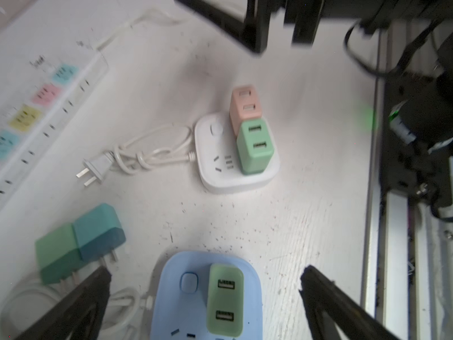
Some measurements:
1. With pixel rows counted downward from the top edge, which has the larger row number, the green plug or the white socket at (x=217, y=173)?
the green plug
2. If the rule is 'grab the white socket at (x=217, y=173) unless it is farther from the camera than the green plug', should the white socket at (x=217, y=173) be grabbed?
no
